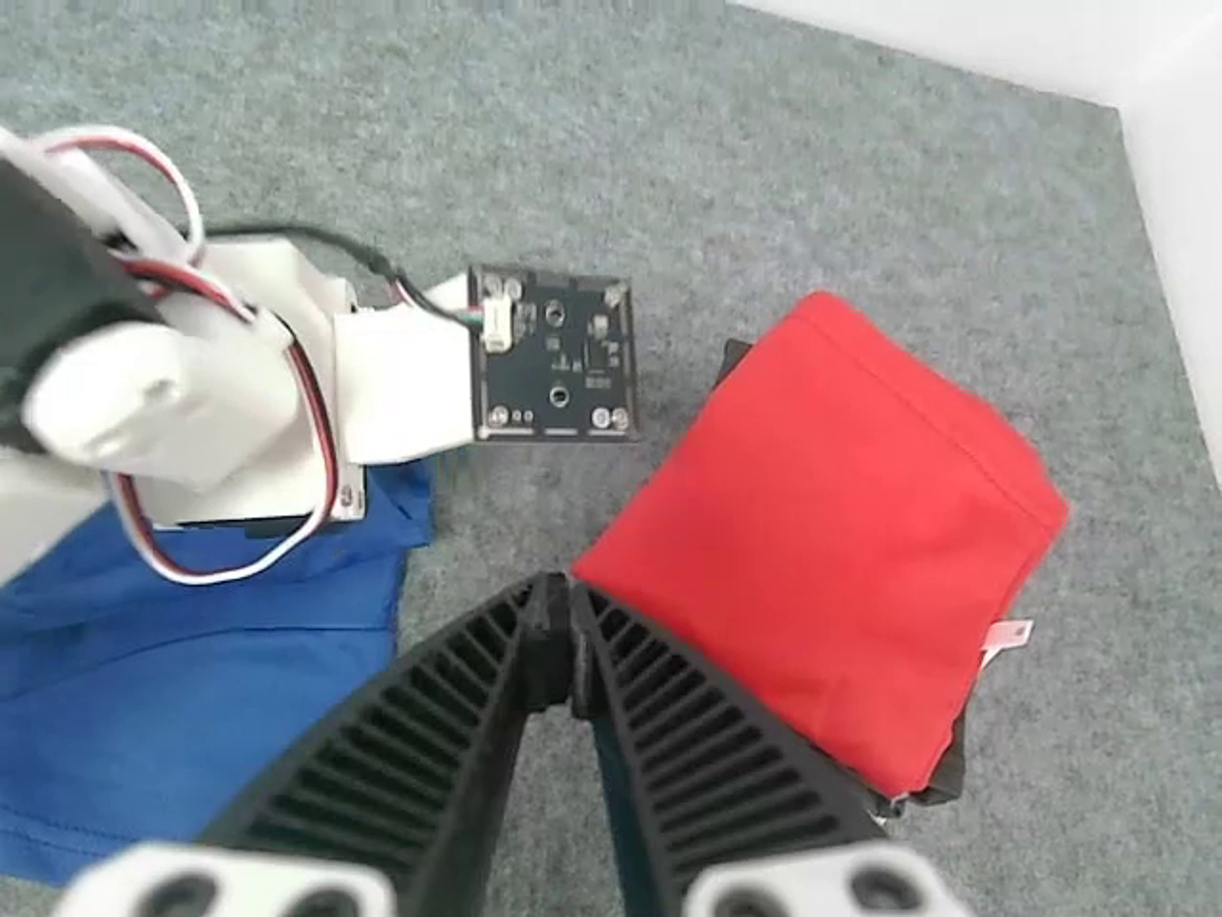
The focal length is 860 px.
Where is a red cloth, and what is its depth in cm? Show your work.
Position in the image: (846, 516)
Opposite edges: (694, 427), (984, 633)
Span in pixels = √((984 − 694)² + (633 − 427)²) = 356 px
Actual span ≈ 13.2 cm
Depth = focal length × actual span ÷ span in pixels = 860 × 13.2 ÷ 356 = 31.9 cm
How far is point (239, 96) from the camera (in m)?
0.382
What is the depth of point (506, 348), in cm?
19.9
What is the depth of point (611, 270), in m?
0.405
